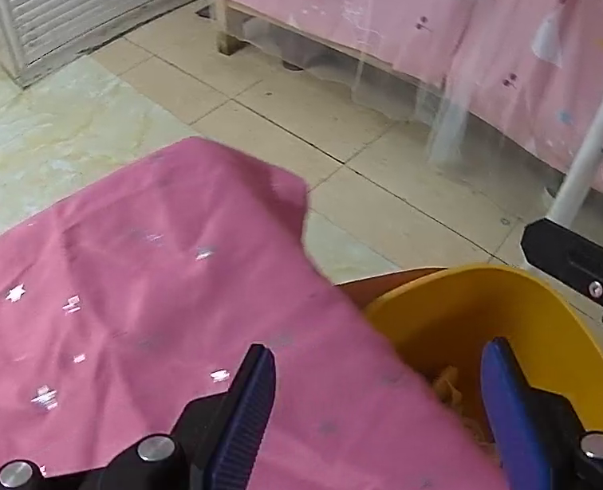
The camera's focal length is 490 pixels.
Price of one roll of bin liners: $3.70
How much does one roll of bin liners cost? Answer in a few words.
$3.70
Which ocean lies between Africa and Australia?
The Indian Ocean lies between Africa and Australia.
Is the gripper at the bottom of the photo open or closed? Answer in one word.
Open
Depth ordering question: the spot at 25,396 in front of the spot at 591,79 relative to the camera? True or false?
True
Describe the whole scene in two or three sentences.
A surface covered in pink cloth fills the lower left, with a yellow bin-like container beside it. Behind them is a tiled floor, with pink fabric and sheer white netting hanging over a wooden frame. Parts of a black gripper show at the edges of the photo.
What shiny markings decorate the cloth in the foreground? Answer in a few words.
Small silvery star shapes
